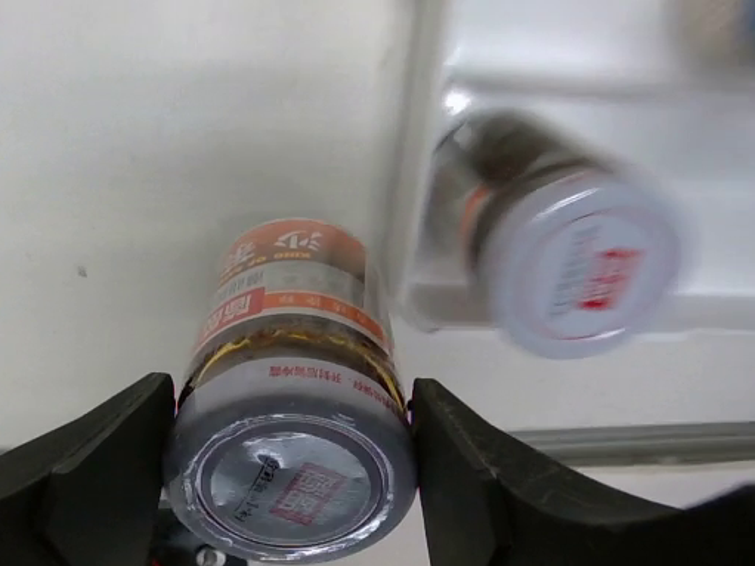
the jar at (291, 463) grasp width - 2.1 inches
nearest to cam (the white tray at (571, 45)|the jar at (291, 463)) - the jar
